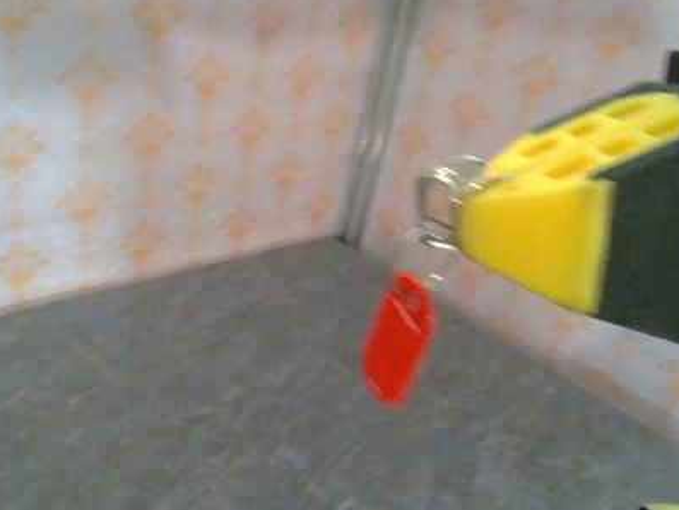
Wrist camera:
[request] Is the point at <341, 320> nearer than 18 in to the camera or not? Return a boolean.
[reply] false
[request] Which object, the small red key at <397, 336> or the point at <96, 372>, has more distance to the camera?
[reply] the point at <96, 372>
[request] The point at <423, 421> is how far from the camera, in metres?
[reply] 0.633 m
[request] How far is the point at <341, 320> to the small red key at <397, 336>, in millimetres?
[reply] 571 mm
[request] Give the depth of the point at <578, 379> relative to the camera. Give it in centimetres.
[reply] 82.6 cm
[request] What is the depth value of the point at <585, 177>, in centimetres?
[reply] 16.0 cm
